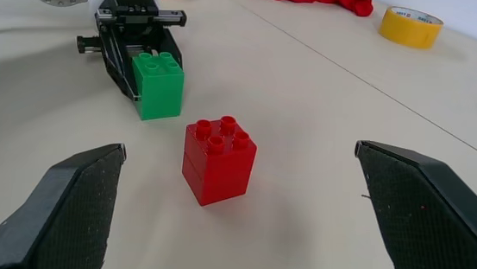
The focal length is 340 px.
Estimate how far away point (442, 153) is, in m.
0.28
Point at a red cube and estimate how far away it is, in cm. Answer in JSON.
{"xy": [219, 150], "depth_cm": 18.4}
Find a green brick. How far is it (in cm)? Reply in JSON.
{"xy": [158, 74], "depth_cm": 24.7}
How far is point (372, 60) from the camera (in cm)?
44.8
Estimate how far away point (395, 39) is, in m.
0.54
